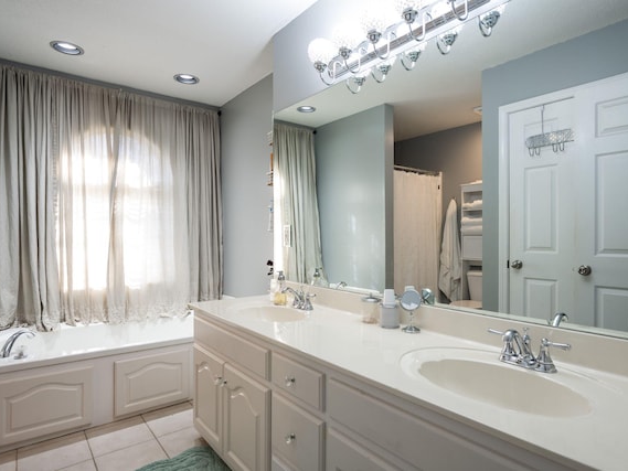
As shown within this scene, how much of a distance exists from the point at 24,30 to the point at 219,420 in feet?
8.32

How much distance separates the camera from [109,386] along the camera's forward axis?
245cm

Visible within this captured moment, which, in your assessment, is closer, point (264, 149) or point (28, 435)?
point (28, 435)

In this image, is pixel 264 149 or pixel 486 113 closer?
pixel 486 113

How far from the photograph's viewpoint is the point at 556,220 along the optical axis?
3.87ft

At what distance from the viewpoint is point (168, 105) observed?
3313mm

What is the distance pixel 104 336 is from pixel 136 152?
5.01 ft

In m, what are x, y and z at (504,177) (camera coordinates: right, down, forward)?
(0.67, -0.20, 1.31)

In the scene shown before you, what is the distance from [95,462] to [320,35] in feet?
8.66

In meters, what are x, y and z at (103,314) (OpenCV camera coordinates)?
(-1.68, 0.63, 2.98)

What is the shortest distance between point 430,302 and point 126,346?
79.2 inches

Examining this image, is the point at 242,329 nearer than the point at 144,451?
Yes

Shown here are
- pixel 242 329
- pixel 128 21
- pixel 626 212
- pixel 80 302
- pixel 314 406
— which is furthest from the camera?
pixel 80 302

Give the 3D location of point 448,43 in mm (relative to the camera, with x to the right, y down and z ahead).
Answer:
(529, -754, 1466)

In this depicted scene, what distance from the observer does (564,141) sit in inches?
45.4

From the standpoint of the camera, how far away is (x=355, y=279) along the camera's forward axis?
1949 millimetres

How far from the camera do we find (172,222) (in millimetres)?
3322

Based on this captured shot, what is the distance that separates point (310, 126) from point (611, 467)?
1.96 metres

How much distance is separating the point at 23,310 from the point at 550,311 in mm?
3215

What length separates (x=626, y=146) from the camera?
1045 millimetres

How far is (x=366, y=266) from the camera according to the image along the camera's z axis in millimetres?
1877

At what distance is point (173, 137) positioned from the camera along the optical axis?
132 inches

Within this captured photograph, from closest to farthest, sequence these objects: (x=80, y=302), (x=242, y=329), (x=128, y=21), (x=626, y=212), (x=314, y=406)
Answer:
(x=626, y=212) → (x=314, y=406) → (x=242, y=329) → (x=128, y=21) → (x=80, y=302)
